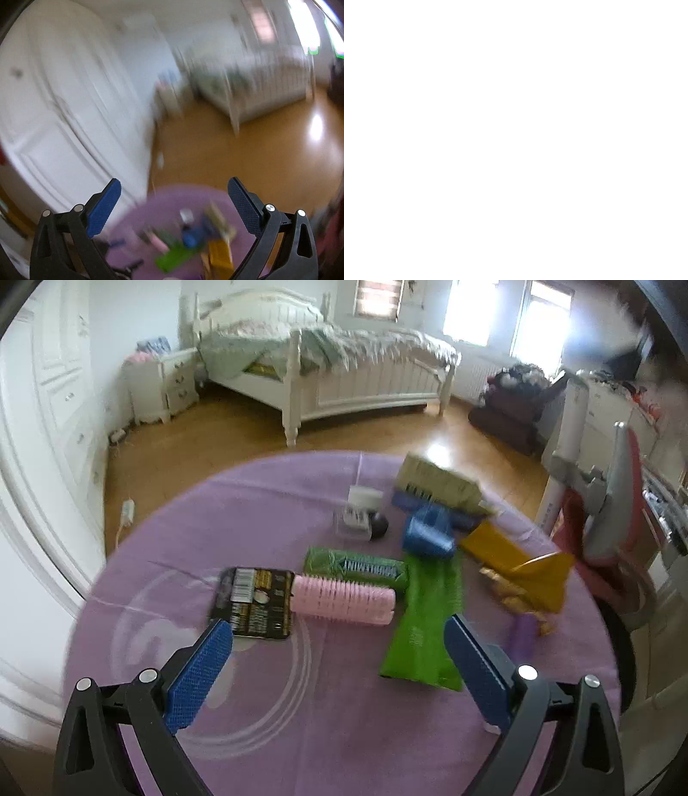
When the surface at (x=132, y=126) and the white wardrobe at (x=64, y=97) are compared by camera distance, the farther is the surface at (x=132, y=126).
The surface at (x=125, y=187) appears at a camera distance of 95.7 cm.
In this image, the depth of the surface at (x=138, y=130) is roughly 171.1 cm.
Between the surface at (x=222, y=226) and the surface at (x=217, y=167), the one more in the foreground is the surface at (x=222, y=226).
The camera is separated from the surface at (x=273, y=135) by 112.7 cm.
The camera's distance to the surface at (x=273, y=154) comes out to 98.2 cm.
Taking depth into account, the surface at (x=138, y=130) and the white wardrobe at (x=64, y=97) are 114.4 cm apart.
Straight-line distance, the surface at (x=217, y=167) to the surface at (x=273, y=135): 73.2 cm.
